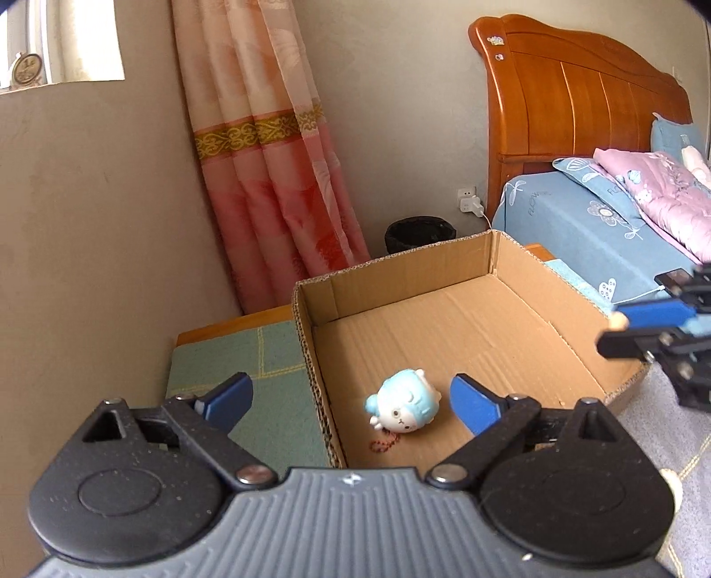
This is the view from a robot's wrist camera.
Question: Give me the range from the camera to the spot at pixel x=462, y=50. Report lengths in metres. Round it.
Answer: The spot at pixel x=462, y=50 sits about 0.90 m away.

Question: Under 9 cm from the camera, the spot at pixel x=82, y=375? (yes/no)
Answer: no

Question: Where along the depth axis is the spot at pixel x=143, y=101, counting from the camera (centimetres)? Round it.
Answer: Somewhere near 37 cm.

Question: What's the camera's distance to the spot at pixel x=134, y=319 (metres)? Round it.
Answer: 0.31 m or so.

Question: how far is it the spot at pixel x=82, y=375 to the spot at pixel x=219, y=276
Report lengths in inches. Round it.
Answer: The distance is about 20 in.

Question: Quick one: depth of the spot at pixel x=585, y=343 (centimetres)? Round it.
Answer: About 26 cm from the camera.

